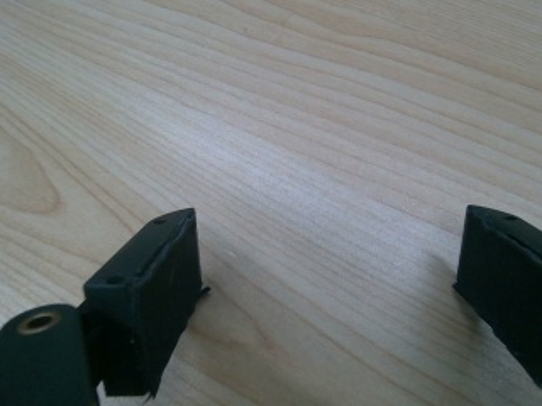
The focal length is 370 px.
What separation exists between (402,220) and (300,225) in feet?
0.106

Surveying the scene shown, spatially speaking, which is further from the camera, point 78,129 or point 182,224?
point 78,129

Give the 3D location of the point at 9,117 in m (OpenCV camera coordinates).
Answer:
(-0.097, -0.032, 0.144)

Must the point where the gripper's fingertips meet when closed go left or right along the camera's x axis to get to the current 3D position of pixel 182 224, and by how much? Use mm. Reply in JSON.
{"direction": "left", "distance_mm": 37}

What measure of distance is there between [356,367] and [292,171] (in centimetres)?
6.4

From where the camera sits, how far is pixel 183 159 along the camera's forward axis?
0.427 ft

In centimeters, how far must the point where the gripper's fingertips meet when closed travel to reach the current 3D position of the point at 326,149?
3.1

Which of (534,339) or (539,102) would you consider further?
(539,102)

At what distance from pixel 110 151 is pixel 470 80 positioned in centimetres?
14.0

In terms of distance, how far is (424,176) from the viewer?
12.2cm

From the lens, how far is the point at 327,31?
159 mm

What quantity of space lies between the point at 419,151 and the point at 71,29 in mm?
158

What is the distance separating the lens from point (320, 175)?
124 millimetres

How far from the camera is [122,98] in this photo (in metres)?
0.146

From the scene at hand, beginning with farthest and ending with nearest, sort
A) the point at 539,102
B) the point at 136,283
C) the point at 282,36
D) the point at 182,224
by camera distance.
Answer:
1. the point at 282,36
2. the point at 539,102
3. the point at 182,224
4. the point at 136,283

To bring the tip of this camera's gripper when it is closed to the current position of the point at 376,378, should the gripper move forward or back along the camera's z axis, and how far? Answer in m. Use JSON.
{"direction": "back", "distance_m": 0.018}

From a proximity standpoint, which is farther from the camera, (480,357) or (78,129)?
(78,129)

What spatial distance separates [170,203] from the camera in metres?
0.122

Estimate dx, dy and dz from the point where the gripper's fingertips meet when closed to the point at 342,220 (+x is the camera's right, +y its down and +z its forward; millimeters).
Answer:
(5, -1, 4)

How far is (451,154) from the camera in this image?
12.5 centimetres

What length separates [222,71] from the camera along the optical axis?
5.91 inches

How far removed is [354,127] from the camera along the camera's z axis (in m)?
0.133

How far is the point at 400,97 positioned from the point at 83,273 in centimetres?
12.5

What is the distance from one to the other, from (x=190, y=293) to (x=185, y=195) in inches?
1.71

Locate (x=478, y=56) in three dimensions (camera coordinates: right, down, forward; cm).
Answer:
(8.7, -6.2, 14.8)

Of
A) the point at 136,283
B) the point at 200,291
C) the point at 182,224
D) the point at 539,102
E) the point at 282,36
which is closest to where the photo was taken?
the point at 136,283

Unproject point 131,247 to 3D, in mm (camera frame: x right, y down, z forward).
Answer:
(-27, 9, 73)
